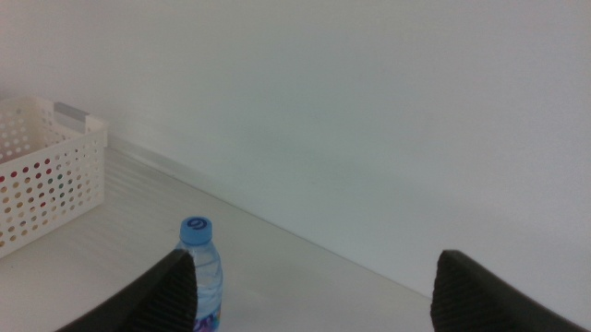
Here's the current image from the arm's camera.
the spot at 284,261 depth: 63.6 cm
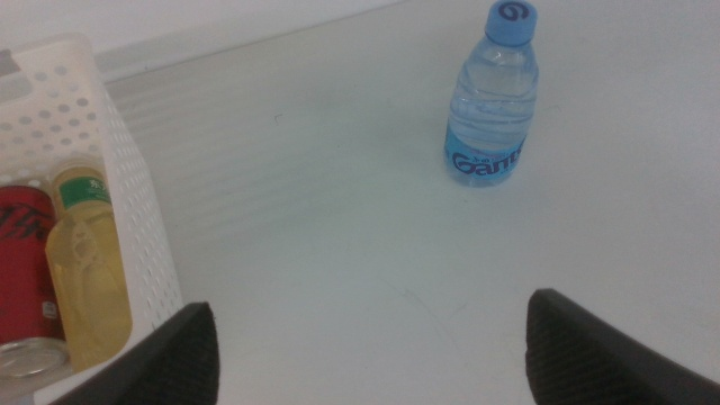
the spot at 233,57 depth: 58.8 cm
